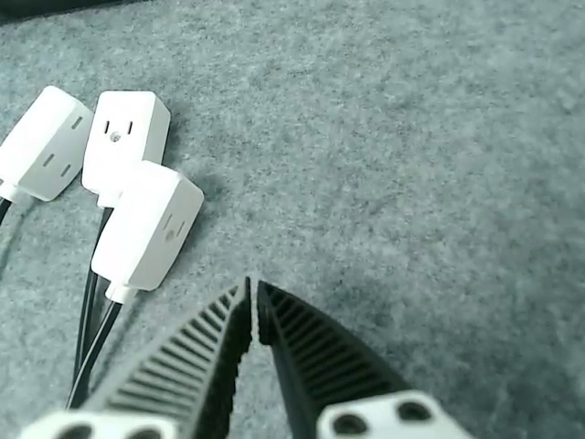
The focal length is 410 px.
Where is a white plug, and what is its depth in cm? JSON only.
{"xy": [149, 224], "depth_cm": 16.0}
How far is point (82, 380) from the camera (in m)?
0.167
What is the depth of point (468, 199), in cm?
17.2
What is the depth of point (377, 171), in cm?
18.4
